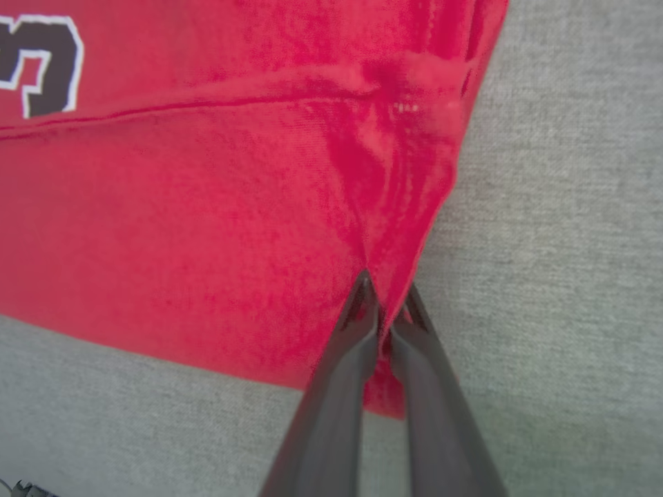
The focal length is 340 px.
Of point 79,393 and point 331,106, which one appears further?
point 79,393

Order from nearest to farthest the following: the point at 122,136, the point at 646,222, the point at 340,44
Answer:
the point at 646,222 < the point at 340,44 < the point at 122,136

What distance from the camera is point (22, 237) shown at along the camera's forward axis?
0.143 metres

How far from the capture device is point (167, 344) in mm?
126

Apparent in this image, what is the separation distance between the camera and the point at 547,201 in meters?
0.080

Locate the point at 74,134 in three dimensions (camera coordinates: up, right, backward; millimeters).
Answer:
(41, -92, -129)

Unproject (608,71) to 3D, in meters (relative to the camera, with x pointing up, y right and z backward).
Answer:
(0.043, 0.067, -0.074)

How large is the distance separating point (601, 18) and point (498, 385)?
98 millimetres

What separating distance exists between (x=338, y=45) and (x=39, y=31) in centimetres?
12.4

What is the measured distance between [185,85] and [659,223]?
139 mm

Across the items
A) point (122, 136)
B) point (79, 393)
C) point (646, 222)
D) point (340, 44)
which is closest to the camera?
point (646, 222)

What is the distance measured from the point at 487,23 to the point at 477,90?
16 millimetres

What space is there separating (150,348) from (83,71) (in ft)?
0.335

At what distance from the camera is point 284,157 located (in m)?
0.101

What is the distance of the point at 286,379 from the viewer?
110mm

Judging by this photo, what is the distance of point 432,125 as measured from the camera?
0.084 m

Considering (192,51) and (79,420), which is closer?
(192,51)

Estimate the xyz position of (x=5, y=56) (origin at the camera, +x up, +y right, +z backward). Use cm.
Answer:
(7.8, -13.1, -14.2)

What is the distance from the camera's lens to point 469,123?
0.085 meters

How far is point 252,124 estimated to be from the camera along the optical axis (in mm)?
104

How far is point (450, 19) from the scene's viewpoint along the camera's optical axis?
83mm

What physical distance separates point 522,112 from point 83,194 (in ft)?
0.482
